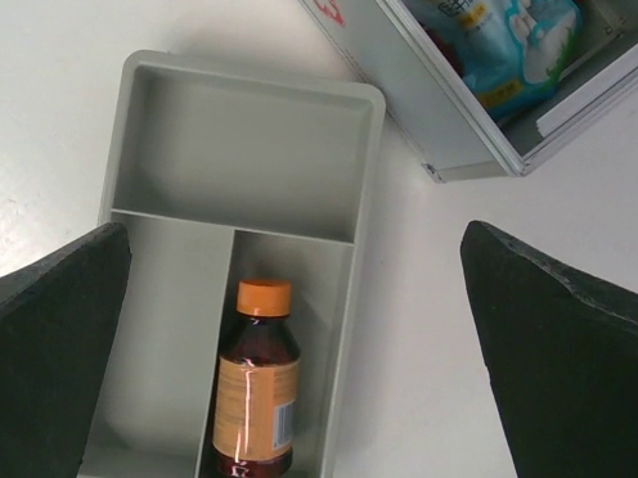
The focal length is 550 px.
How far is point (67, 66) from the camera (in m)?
0.33
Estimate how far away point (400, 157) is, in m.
0.34
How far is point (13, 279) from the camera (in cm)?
10.1
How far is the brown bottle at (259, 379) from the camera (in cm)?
29.6
